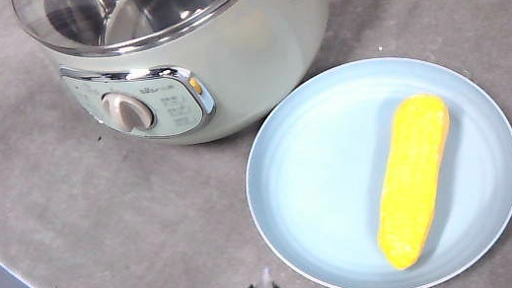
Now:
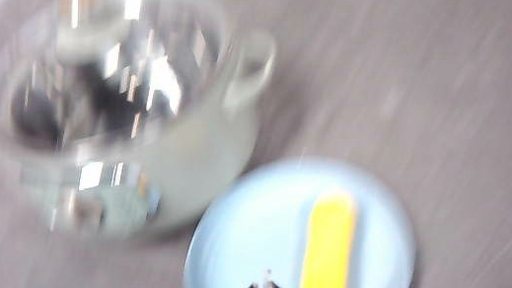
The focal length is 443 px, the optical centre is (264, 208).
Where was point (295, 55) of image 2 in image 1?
out of view
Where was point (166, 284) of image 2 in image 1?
[225, 194]
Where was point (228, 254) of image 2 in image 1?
[293, 164]
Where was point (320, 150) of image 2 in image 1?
[404, 39]
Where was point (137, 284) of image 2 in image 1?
[195, 193]
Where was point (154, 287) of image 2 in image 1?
[213, 197]
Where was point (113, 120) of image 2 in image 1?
[162, 4]
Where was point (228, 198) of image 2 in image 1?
[294, 99]
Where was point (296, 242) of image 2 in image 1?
[372, 151]
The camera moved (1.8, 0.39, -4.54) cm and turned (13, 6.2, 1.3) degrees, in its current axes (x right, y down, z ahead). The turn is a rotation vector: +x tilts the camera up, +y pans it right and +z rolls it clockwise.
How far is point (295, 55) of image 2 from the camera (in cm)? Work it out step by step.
Same point in image 1: out of view, so can't triangulate
Depth by eye ~ 60.4 cm
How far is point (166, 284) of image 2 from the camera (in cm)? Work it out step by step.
Same point in image 1: (225, 194)
Lens distortion: small
Corrected for the turn = (225, 194) rotated by (-13, -6.2, -1.3) degrees = (175, 298)
Disparity in y = 298 - 284 = 14 px
Pixels from centre = 298 - 208 = 90 px
Depth = (focal length * move down - pixels from centre * move ahead) / disparity = (443 * 0.39 - 90 * (-4.54)) / 14 = (172.77 - (-408.6)) / 14 = 581.37 / 14 = 41.5 cm
